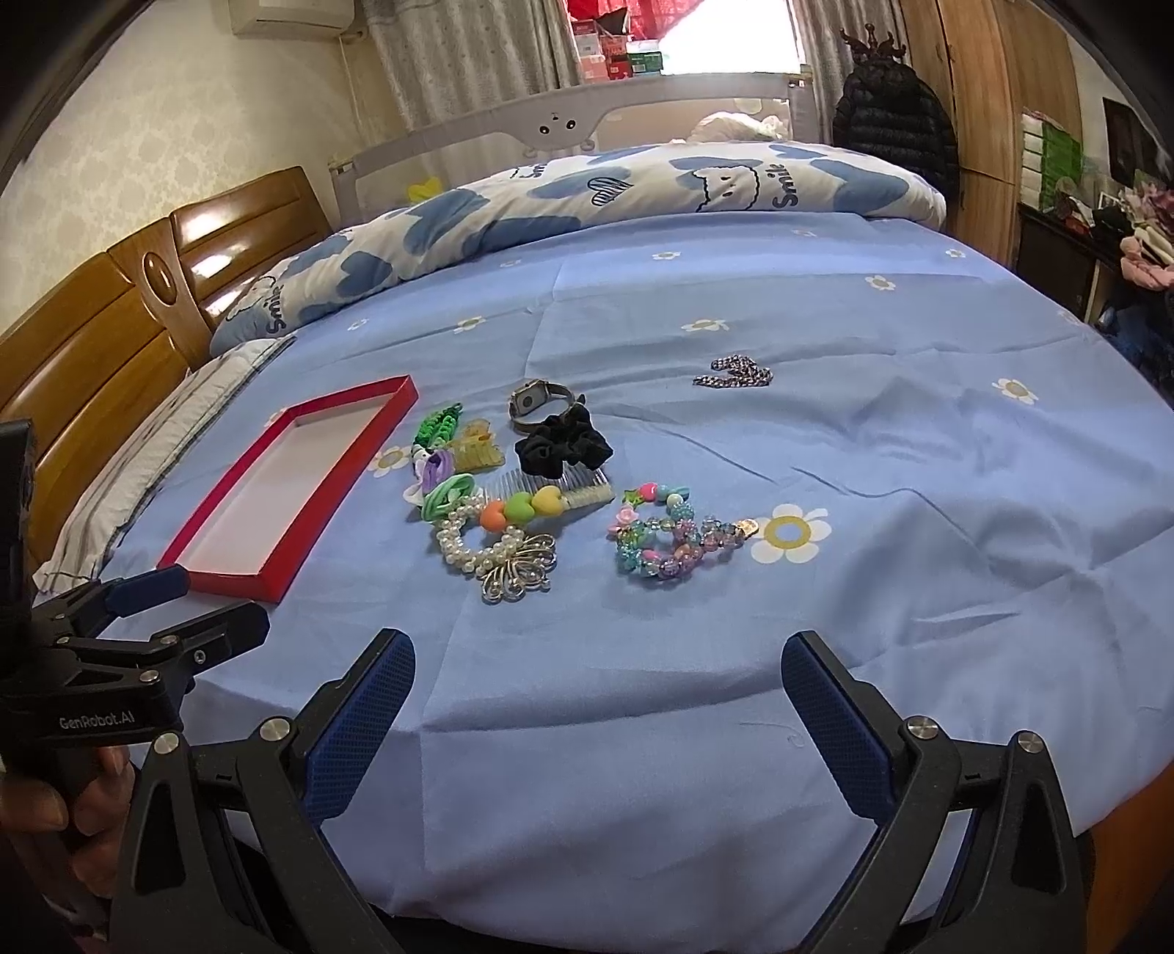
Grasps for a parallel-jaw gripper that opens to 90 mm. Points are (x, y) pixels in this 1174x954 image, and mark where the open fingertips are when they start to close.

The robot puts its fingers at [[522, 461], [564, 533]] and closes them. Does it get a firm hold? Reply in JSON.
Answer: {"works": true}

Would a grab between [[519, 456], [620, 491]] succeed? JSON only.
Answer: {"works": true}

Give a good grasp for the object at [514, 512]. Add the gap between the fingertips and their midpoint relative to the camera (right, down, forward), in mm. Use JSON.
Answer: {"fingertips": [[513, 468], [605, 490]], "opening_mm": 73, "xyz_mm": [-26, -16, 289]}

